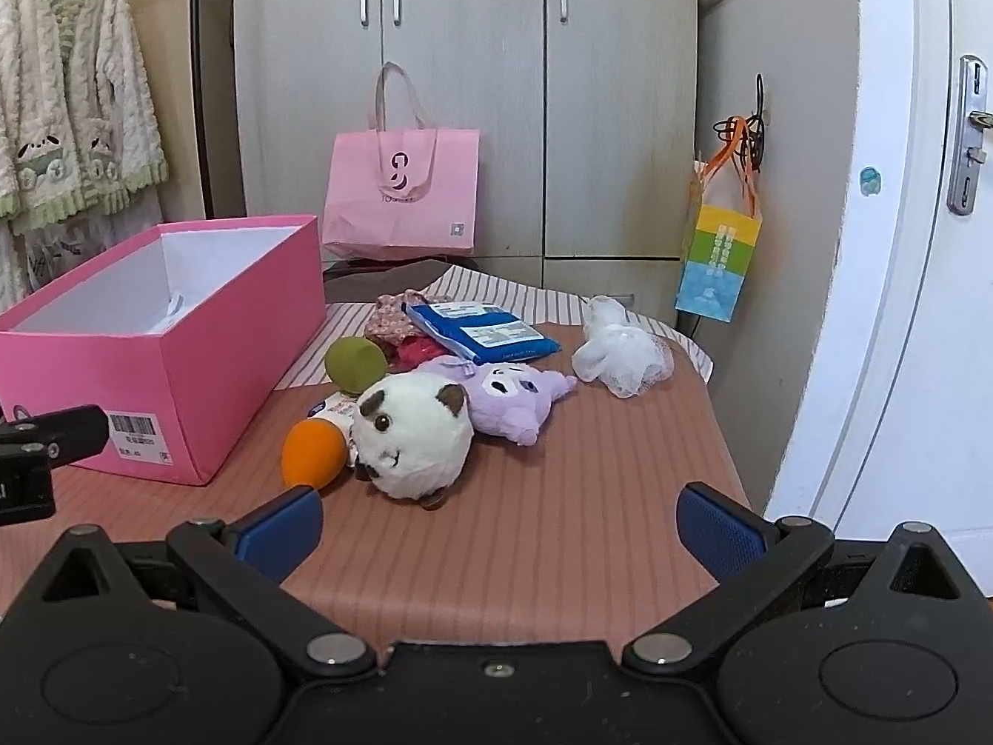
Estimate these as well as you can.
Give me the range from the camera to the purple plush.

I'd say 14.3 in.

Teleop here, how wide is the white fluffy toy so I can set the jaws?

Just about 2.6 in.

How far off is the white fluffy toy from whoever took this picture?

It's about 11.6 in away.

